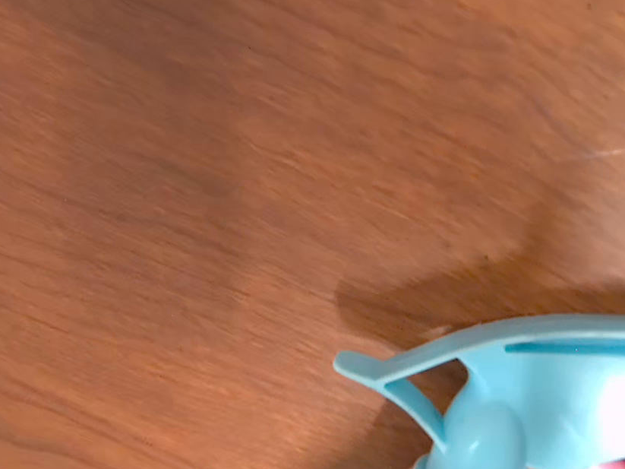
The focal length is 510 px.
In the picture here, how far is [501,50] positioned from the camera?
3.83 inches

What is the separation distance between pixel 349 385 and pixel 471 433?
0.125 feet

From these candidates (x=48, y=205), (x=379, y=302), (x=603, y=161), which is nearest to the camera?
(x=603, y=161)

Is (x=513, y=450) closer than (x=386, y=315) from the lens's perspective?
Yes

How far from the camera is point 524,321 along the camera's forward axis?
10.7cm

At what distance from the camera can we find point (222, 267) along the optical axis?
13.4cm

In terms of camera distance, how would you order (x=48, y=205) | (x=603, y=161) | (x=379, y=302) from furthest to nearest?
1. (x=48, y=205)
2. (x=379, y=302)
3. (x=603, y=161)

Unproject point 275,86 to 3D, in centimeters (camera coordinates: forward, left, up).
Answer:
(11.4, 0.7, 2.9)

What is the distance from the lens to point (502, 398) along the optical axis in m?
0.107

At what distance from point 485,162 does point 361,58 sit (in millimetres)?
32

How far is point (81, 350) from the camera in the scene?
0.159m

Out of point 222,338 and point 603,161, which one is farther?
point 222,338

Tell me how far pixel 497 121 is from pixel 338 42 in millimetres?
35

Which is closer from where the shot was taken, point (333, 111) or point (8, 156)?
point (333, 111)

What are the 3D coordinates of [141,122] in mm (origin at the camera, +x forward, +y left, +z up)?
(127, 38, 24)

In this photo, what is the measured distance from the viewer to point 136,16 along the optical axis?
119 mm

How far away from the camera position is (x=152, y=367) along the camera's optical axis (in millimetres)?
153

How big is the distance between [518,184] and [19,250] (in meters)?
0.132

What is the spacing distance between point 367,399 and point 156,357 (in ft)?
0.201

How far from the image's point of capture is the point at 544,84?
97mm

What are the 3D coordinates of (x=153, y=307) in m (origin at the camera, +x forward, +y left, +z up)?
(0.145, 0.041, -0.019)

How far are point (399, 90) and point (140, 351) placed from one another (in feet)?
0.327

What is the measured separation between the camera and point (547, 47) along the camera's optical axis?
0.095 meters
